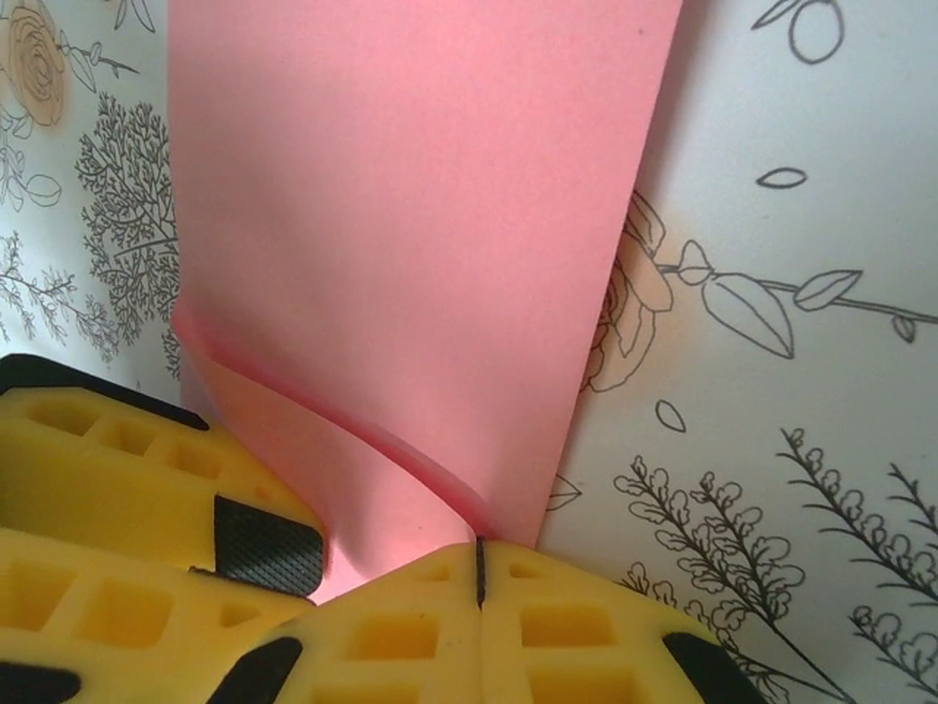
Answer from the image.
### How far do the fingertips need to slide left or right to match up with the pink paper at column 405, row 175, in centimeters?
Left by 1.1cm

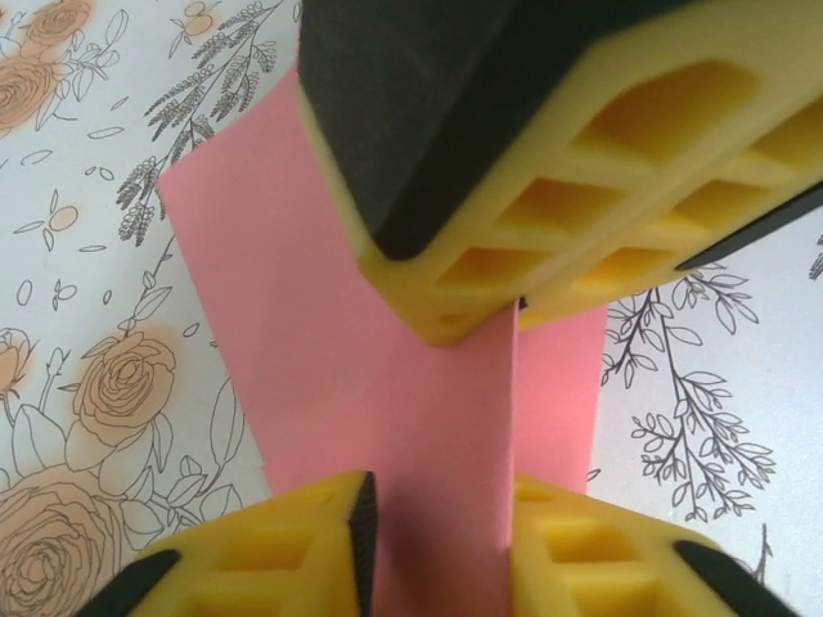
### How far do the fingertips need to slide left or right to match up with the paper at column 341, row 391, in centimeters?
Left by 1.8cm

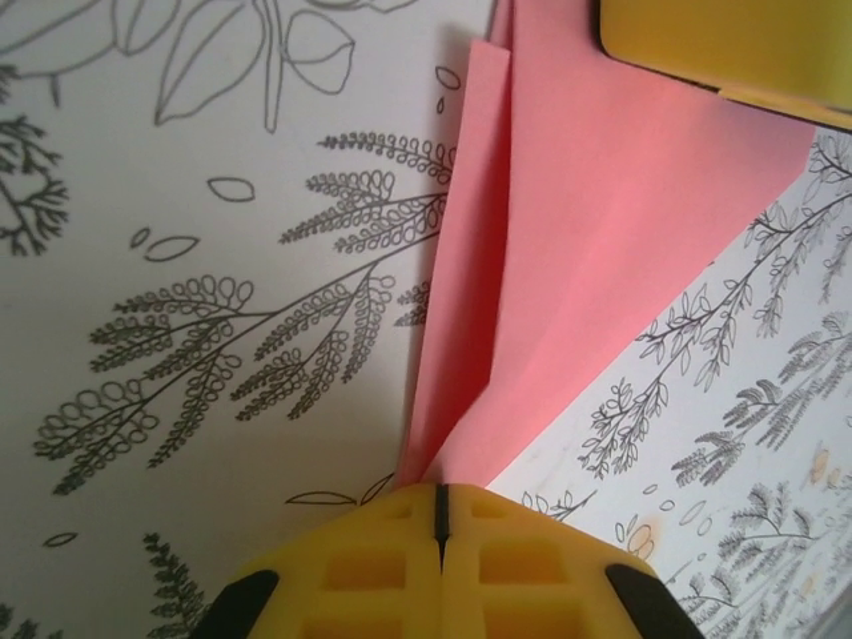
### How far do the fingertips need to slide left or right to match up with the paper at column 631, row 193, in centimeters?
Right by 3.7cm

